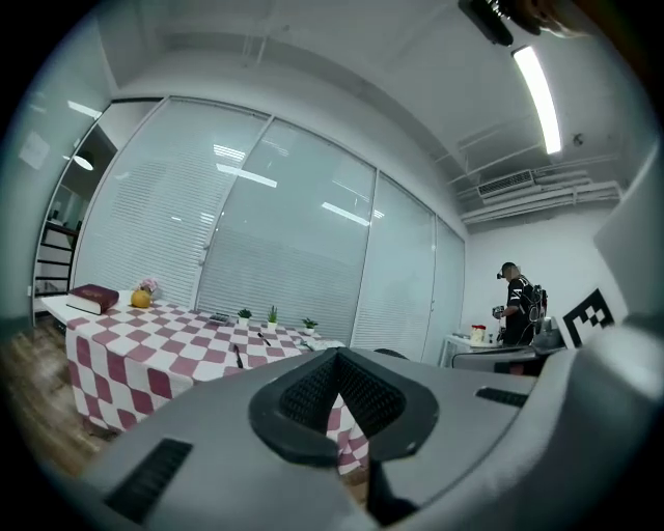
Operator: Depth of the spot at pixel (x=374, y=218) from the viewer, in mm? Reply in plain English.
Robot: The estimated depth of the spot at pixel (x=374, y=218) from the camera is 1303 mm.
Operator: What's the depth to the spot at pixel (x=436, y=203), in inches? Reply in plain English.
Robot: From the lens, the spot at pixel (x=436, y=203) is about 72.2 in away.
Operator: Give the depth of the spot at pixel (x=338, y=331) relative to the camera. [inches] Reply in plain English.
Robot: The spot at pixel (x=338, y=331) is at a depth of 43.3 in.
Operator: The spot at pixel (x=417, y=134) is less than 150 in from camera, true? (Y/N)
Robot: Y
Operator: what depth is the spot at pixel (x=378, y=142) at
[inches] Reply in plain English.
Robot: Seen from the camera, the spot at pixel (x=378, y=142) lies at a depth of 56.0 in.
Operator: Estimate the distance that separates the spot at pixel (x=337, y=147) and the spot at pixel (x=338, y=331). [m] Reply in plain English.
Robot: The distance of the spot at pixel (x=337, y=147) from the spot at pixel (x=338, y=331) is about 1.548 m.
